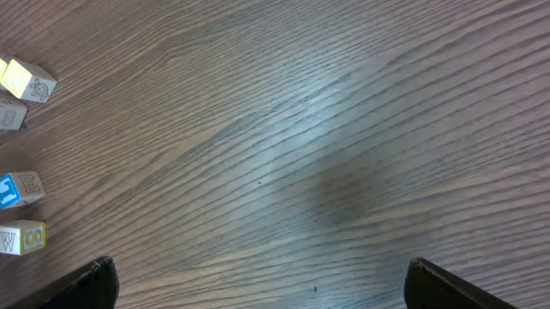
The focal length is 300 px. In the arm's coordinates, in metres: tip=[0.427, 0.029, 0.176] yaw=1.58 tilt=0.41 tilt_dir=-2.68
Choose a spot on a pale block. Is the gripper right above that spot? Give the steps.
Pale block: pixel (28, 82)
Spot straight below the gripper: (298, 190)
Offset right in the picture ≈ -0.271 m
Offset up in the picture ≈ 0.103 m
Picture right, in the arm's axes = (cos(yaw), sin(yaw)) = (cos(1.58), sin(1.58)) = (-0.009, 1.000)
Picture up, in the arm's axes = (-sin(yaw), cos(yaw)) = (-1.000, -0.009)
Move = offset right · picture right + offset up · picture up = -0.271 · (-0.009, 1.000) + 0.103 · (-1.000, -0.009) = (-0.101, -0.272) m
Target = tip + move = (0.427, 0.029) + (-0.101, -0.272) = (0.326, -0.243) m
Length of the move = √((-0.101)² + (-0.272)²) = 0.290 m
Lined up (within 0.02 m)? 0.290 ≥ 0.02, so no
